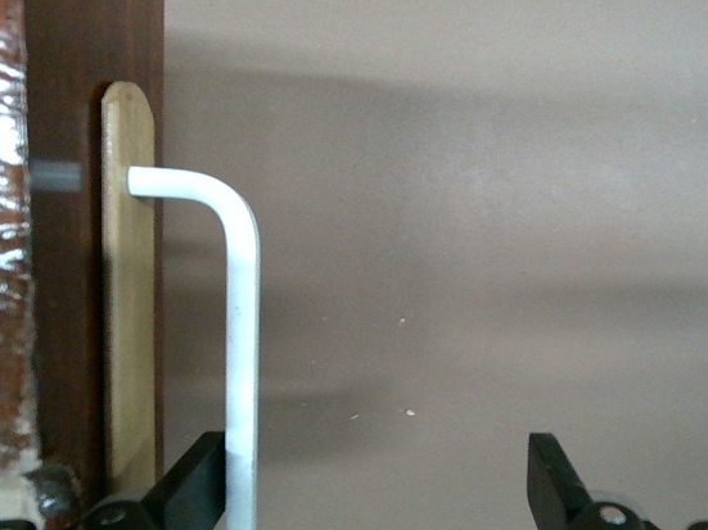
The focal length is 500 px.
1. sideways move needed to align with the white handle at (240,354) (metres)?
left by 0.034
